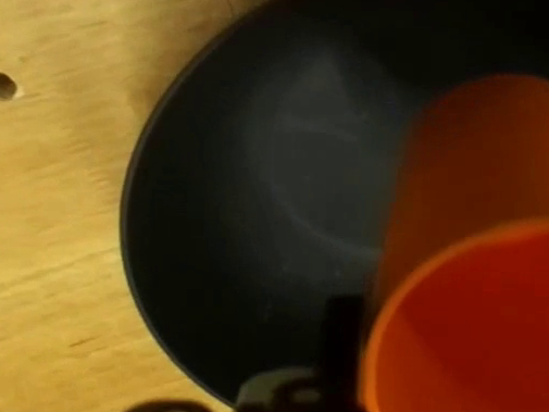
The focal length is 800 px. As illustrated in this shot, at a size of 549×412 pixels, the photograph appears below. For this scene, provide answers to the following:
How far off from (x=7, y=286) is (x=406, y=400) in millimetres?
197

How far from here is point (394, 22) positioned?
0.251 meters

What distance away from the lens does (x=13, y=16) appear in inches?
10.32

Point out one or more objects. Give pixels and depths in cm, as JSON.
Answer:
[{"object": "black bowl", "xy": [288, 182], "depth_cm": 28.7}]

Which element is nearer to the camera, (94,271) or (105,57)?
(105,57)

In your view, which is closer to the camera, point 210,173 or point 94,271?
point 210,173

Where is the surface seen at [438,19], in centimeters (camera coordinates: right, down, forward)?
(5.1, -5.9, 24.8)

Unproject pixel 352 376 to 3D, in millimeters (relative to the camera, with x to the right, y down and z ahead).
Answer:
(13, 29, 132)

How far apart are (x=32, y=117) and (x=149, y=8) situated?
5.6 centimetres

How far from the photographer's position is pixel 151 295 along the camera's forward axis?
246 mm

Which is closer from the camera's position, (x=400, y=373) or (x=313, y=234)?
(x=400, y=373)

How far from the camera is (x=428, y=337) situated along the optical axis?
0.631ft

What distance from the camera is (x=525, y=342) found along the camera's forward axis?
0.625 ft

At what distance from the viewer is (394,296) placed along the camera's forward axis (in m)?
0.130

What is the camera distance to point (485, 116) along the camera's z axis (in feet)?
0.573

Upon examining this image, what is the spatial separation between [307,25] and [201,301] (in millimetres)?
95

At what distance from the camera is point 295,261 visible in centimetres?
29.9

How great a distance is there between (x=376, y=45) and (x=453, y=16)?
0.027 m
